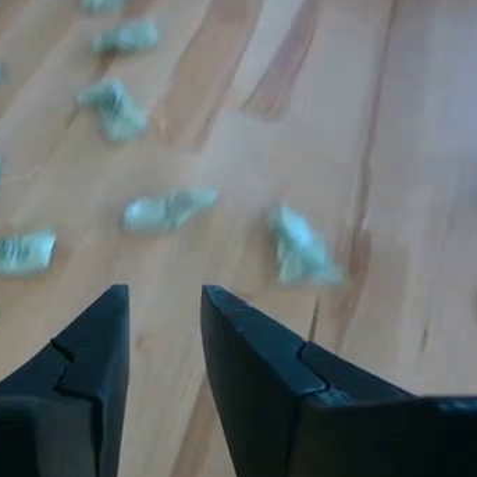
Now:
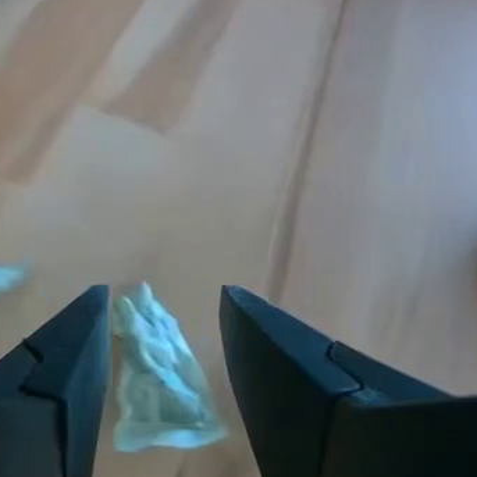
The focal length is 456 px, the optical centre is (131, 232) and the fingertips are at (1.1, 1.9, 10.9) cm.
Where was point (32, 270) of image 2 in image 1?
[219, 196]
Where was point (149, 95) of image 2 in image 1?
[265, 99]
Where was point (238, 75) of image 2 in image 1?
[320, 82]
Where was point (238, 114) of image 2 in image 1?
[323, 107]
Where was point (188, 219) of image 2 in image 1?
[299, 171]
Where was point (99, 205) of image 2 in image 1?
[244, 165]
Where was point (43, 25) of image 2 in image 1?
[190, 61]
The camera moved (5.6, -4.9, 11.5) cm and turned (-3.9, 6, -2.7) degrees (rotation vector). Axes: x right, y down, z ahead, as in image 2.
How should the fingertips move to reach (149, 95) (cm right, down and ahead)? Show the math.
In image 1: (265, 99)
Lens distortion: small
Corrected for the turn = (265, 99) rotated by (3.9, -6, 2.7) degrees = (224, 74)
Disparity in x = 224 - 149 = 75 px
Pixels from centre = 224 - 131 = 93 px
Depth = (focal length * move right - pixels from centre * move ahead) / disparity = (456 * 5.6 - 93 * 11.5) / 75 = (2553.6 - 1069.5) / 75 = 1484.1 / 75 = 19.8 cm
Right of the camera = (x - centre x) * depth / focal length = (149 - 131) * 19.8 / 456 = 0.8 cm
Down from the camera = (y - centre y) * depth / focal length = (95 - 232) * 19.8 / 456 = -5.9 cm
Offset = (right, down, depth) - fingertips = (0.8, -5.9, 19.8) - (1.1, 1.9, 10.9) = (-0.3, -7.8, 8.9) cm
Would closing now pinch that exact spot? no
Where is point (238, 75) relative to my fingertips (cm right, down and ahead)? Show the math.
In image 1: (320, 82)
Lens distortion: small
Corrected for the turn = (320, 82) rotated by (3.9, -6, 2.7) degrees = (277, 61)
Disparity in x = 277 - 238 = 39 px
Pixels from centre = 277 - 131 = 146 px
Depth = (focal length * move right - pixels from centre * move ahead) / disparity = (456 * 5.6 - 146 * 11.5) / 39 = (2553.6 - 1679) / 39 = 874.6 / 39 = 22.4 cm
Right of the camera = (x - centre x) * depth / focal length = (238 - 131) * 22.4 / 456 = 5.3 cm
Down from the camera = (y - centre y) * depth / focal length = (75 - 232) * 22.4 / 456 = -7.7 cm
Offset = (right, down, depth) - fingertips = (5.3, -7.7, 22.4) - (1.1, 1.9, 10.9) = (4.2, -9.6, 11.5) cm
Would closing now pinch that exact spot? no
